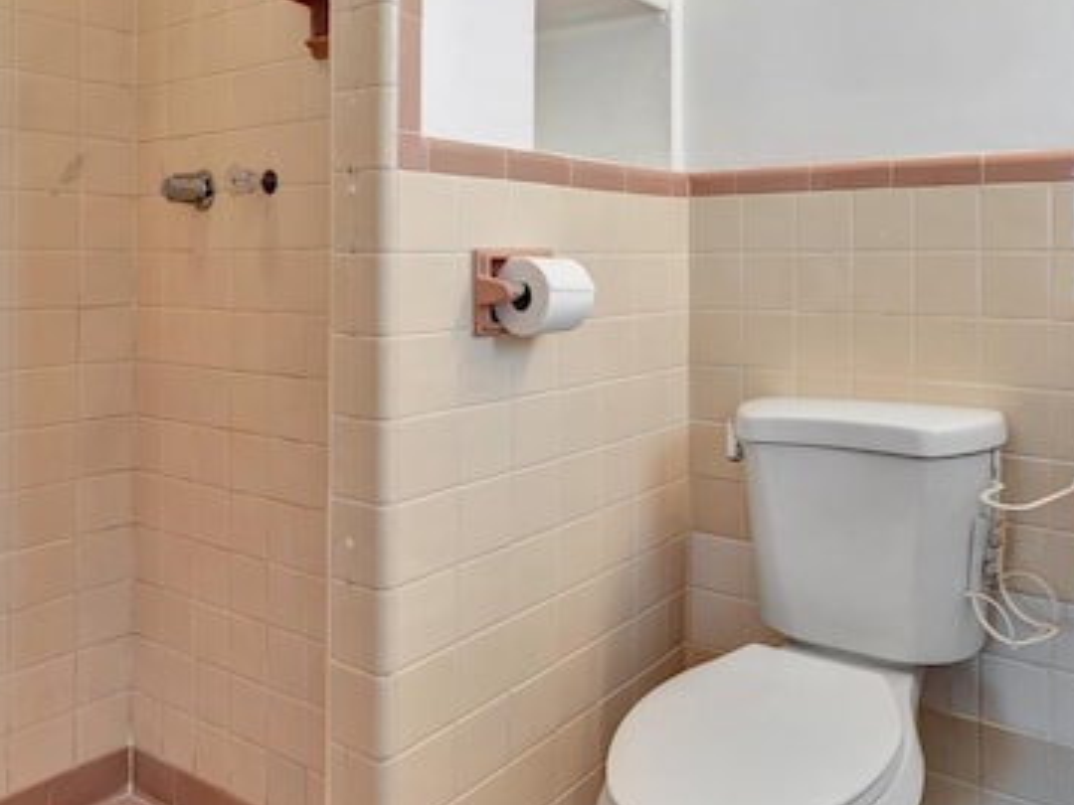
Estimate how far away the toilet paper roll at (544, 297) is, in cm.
136.4
